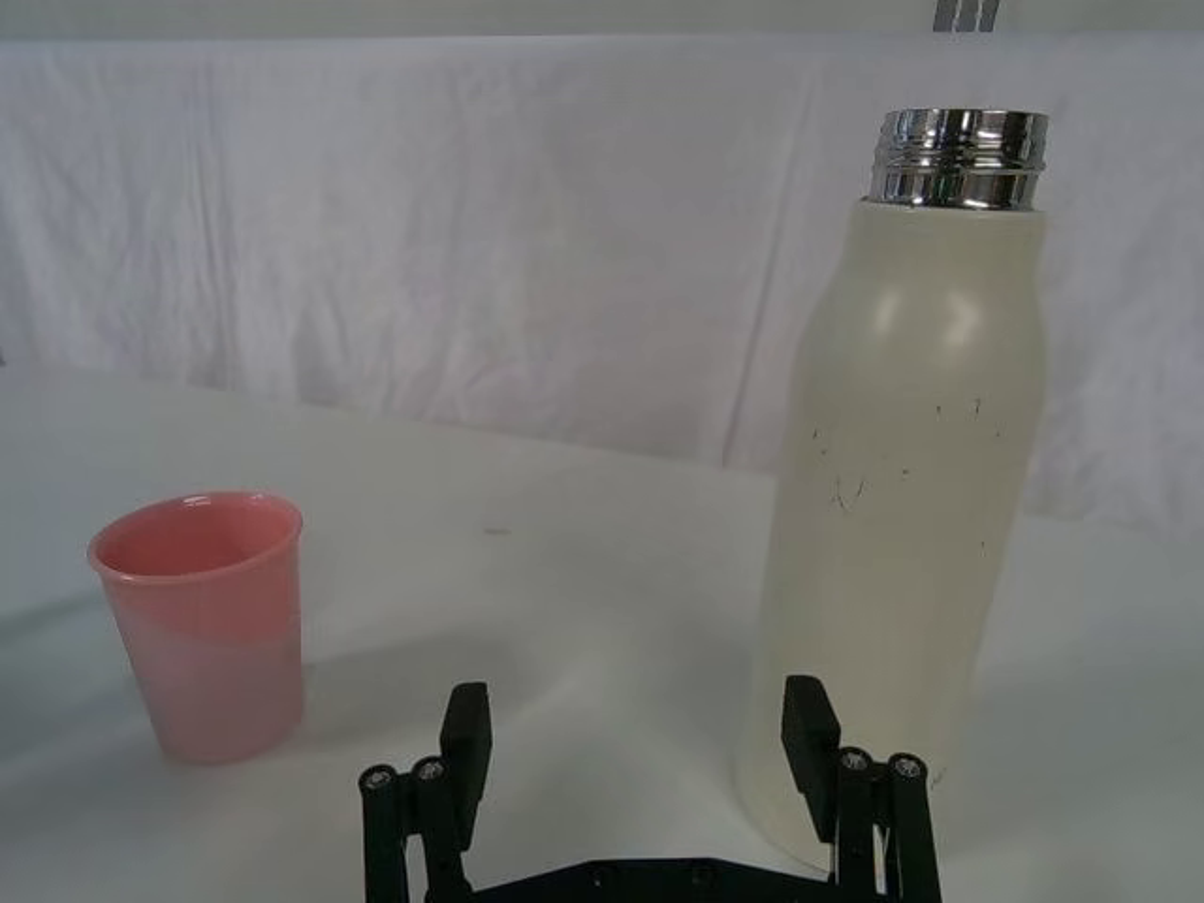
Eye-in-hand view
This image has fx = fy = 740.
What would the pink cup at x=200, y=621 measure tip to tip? 0.099 meters
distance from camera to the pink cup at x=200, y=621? 0.241 meters
